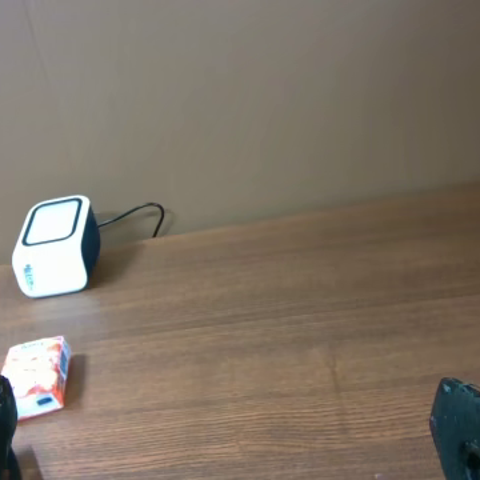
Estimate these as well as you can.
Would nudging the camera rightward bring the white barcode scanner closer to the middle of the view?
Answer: no
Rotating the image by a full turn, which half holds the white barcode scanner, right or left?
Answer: left
